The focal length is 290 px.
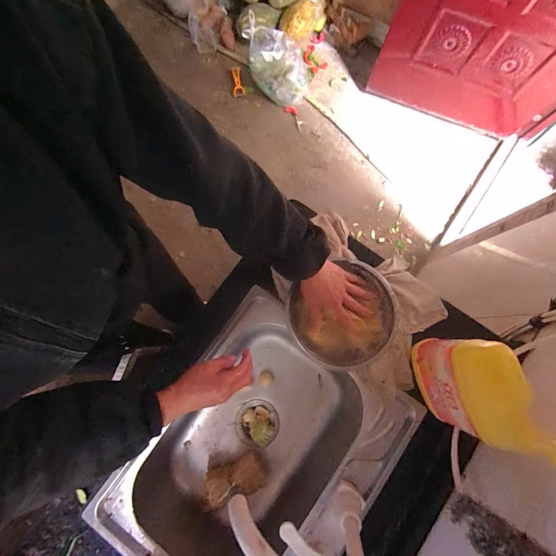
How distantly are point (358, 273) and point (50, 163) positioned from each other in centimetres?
47.5

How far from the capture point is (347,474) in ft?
1.754

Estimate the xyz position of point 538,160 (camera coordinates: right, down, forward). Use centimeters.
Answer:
(127.4, -57.5, 140.7)

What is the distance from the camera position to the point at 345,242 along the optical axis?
59.7 centimetres

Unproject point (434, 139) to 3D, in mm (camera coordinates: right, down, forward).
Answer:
(805, -715, 1486)

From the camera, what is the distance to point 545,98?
119.8 centimetres

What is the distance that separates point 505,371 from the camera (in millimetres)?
369

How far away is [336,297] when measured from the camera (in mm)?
508

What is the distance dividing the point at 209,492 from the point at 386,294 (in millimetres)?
567

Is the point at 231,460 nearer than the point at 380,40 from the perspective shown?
Yes

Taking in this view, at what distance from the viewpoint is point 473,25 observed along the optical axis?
106.9 cm

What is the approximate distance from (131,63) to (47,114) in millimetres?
74

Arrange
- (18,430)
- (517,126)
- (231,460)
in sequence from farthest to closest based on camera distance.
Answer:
1. (517,126)
2. (231,460)
3. (18,430)

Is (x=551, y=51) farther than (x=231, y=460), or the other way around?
(x=551, y=51)

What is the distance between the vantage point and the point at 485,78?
120.7 cm

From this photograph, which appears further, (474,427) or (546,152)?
(546,152)

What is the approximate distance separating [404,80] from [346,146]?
39.4 cm

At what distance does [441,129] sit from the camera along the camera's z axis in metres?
1.457

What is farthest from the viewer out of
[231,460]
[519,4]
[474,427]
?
[519,4]

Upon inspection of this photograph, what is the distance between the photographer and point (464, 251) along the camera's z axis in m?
1.320

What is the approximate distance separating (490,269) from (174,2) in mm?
1976

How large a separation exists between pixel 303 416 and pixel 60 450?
0.721 m

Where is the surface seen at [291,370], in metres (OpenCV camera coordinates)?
(0.045, 0.311, 0.970)
